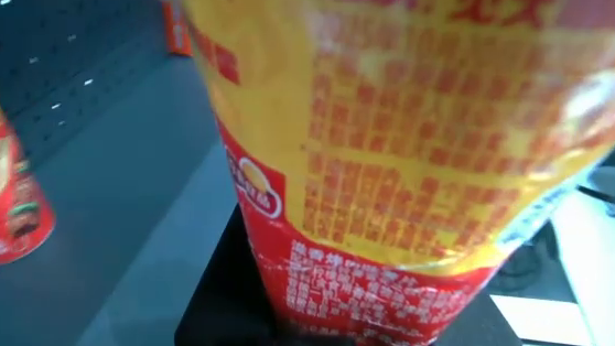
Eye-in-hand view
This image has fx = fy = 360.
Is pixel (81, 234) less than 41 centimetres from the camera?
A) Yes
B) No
A
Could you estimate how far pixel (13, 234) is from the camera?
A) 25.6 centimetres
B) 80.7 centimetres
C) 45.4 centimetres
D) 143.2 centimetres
A
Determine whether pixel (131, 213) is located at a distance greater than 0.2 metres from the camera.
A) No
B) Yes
B
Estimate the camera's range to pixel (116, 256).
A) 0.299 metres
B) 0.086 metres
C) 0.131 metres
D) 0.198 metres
A
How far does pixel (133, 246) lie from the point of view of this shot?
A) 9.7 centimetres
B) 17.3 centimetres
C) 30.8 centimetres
C
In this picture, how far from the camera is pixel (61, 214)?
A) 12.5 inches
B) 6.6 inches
A
